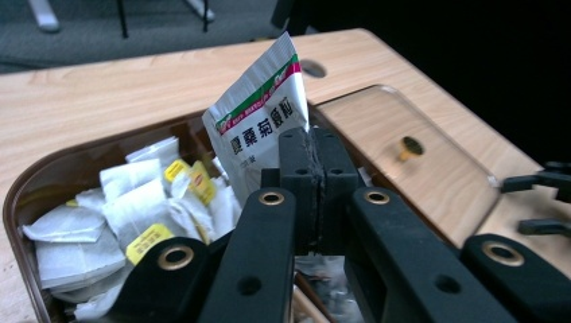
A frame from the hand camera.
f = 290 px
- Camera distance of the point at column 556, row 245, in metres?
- About 0.379 m
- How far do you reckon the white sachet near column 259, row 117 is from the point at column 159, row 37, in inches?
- About 68.4 in
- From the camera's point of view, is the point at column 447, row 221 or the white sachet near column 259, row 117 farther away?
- The point at column 447, row 221
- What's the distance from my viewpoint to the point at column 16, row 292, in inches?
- About 7.3 in
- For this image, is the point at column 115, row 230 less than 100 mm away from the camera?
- No
